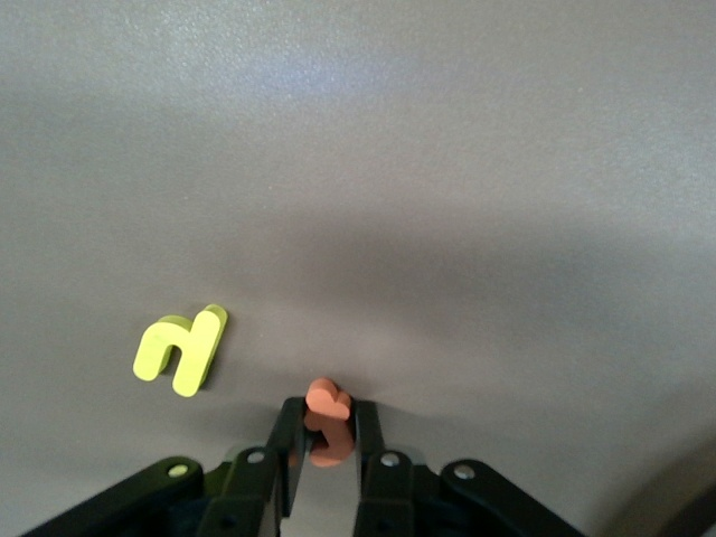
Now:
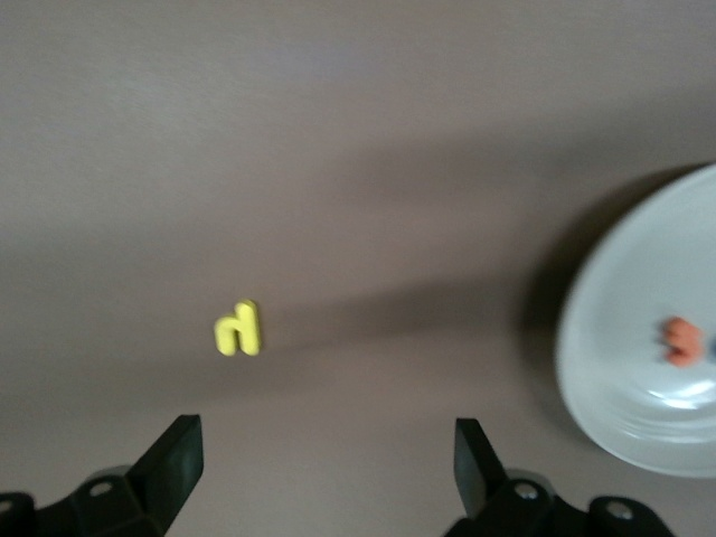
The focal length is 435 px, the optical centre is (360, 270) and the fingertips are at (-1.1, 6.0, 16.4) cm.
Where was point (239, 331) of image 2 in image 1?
[179, 349]
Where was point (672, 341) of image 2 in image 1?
out of view
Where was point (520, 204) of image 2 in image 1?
out of view
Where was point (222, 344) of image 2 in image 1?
[142, 358]
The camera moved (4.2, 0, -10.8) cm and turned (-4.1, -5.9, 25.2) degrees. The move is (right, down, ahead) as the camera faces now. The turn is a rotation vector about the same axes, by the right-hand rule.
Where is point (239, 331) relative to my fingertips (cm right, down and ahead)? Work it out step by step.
In image 1: (179, 349)
Lens distortion: small
Corrected for the turn = (179, 349) rotated by (4.1, 5.9, -25.2) degrees = (272, 373)
Shift in y = 373 - 331 = 42 px
Pixels from centre = 373 - 270 = 103 px
Depth = (focal length * move down - pixels from centre * move ahead) / shift = (435 * 0 - 103 * (-10.8)) / 42 = (0 - (-1112.4)) / 42 = 1112.4 / 42 = 26.5 cm
Right of the camera = (x - centre x) * depth / focal length = (239 - 360) * 26.5 / 435 = -7.4 cm
Down from the camera = (y - centre y) * depth / focal length = (331 - 270) * 26.5 / 435 = 3.7 cm
From the fingertips = (right, down, depth) - fingertips = (-7.4, 3.7, 26.5) - (-1.1, 6.0, 16.4) = (-6.3, -2.3, 10.1) cm
Between the fingers? no
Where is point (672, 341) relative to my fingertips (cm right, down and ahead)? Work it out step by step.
In image 1: out of view, so can't triangulate
Estimated depth: about 25.8 cm
Right of the camera: about 18.8 cm
Down from the camera: about 4.3 cm
From the fingertips = (right, down, depth) - fingertips = (18.8, 4.3, 25.8) - (-1.1, 6.0, 16.4) = (19.9, -1.7, 9.4) cm
Between the fingers? no
